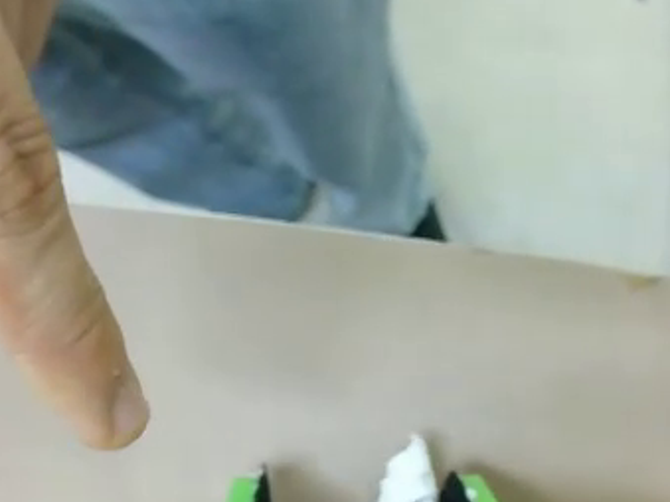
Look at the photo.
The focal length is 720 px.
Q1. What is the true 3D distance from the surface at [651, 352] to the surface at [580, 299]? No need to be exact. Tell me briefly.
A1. About 2 cm apart.

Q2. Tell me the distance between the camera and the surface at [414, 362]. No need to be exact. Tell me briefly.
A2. Estimated at 16 cm.

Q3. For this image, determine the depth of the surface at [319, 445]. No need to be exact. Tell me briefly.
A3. Maybe 16 cm.

